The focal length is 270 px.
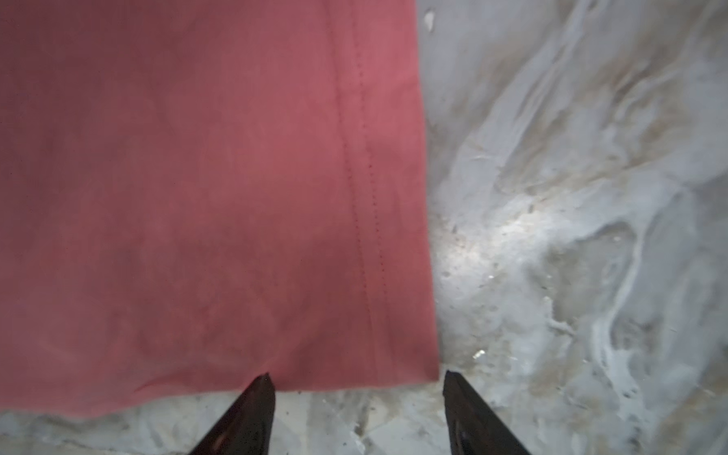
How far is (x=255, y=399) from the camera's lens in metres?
0.079

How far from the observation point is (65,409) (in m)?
0.104

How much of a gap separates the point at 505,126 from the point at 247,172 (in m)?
0.075

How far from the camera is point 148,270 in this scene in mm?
88

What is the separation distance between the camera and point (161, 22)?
0.221ft

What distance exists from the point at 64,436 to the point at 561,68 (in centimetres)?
21.7

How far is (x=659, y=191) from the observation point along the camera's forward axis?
0.085 metres

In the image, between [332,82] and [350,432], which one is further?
[350,432]

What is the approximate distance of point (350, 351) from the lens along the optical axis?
0.100m

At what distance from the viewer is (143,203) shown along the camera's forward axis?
0.267 ft

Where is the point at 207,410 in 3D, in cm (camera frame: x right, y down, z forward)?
(-6.3, 6.8, 10.7)

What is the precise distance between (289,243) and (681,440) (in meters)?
0.180

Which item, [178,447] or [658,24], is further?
[178,447]

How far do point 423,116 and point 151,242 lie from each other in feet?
0.298

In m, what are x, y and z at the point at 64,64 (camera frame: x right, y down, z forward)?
(-0.076, -0.039, 0.069)

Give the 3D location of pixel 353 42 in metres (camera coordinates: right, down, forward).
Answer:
(-0.003, -0.044, 0.071)

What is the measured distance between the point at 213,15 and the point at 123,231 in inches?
2.55

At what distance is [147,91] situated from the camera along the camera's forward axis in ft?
0.236

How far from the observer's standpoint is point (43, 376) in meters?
0.100

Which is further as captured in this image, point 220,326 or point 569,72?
point 220,326

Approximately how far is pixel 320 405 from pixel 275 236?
0.221 feet
